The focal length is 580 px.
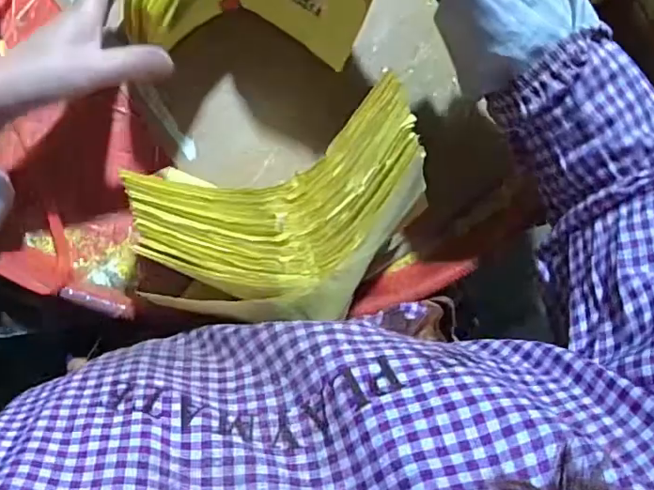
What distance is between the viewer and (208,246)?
0.996 feet

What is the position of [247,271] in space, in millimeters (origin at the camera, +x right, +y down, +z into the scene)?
(-42, 14, 306)

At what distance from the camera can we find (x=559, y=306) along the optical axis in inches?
13.61

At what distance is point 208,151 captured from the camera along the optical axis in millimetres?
426

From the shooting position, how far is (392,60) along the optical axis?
447 millimetres

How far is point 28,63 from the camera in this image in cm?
30.0

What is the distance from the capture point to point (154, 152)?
0.425 metres

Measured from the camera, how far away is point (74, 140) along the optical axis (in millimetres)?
419

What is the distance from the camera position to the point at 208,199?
30.9 cm

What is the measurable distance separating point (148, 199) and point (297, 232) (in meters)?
0.083

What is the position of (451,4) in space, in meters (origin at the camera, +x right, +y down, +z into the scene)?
(0.077, -0.126, 0.298)

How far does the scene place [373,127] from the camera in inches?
12.53

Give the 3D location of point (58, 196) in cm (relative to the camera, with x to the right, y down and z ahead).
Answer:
(-21.0, -3.8, 42.1)
